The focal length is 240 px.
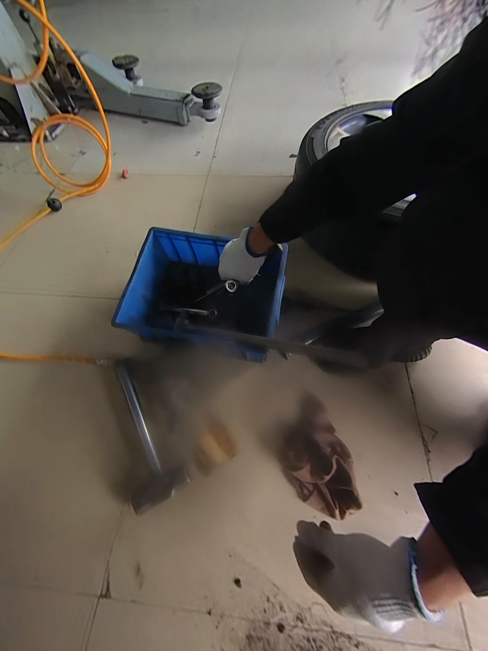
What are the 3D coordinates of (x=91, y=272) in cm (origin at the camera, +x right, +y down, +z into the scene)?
(-49.4, -17.3, 76.6)

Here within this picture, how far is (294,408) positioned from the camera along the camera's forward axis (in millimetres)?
532

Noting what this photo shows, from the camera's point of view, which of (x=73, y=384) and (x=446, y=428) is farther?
(x=73, y=384)

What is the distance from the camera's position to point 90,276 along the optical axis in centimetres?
75.2

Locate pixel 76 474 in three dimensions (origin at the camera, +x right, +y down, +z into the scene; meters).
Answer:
(-0.362, 0.321, 0.512)

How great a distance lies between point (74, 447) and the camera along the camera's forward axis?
0.54 m

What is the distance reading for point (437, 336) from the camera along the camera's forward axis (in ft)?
1.71

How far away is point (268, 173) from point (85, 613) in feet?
4.28

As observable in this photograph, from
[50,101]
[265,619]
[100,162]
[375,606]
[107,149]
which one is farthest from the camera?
[50,101]

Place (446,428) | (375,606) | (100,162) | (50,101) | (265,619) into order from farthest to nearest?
(50,101) > (100,162) > (446,428) > (265,619) > (375,606)

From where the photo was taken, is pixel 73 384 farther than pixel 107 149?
No

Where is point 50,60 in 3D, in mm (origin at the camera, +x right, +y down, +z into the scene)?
(-986, -1348, 1206)

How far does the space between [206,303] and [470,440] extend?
0.68 metres

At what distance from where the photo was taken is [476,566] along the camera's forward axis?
0.23m

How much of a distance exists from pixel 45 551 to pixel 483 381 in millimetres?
991

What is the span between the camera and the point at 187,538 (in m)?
0.43

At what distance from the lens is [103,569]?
0.42m

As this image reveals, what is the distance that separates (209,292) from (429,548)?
60.6 centimetres

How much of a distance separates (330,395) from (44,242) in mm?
1031

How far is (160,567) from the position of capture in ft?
1.37

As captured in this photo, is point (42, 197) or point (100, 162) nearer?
point (42, 197)

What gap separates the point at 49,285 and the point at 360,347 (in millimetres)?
909

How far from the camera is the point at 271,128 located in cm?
116.4
